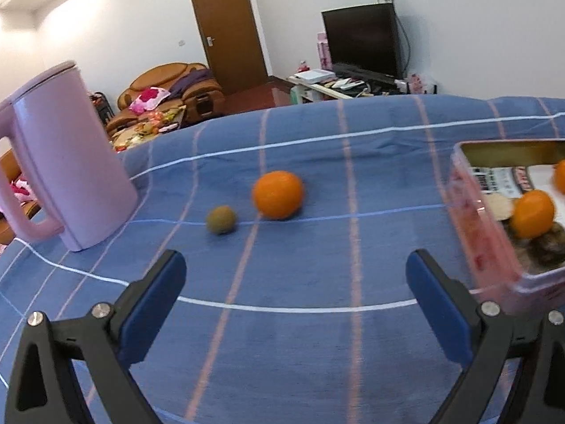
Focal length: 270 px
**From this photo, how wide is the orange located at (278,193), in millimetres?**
Just about 46 millimetres.

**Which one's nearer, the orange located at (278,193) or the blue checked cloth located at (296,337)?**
The blue checked cloth is in front.

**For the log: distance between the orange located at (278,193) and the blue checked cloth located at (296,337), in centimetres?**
My estimate is 12.5 centimetres.

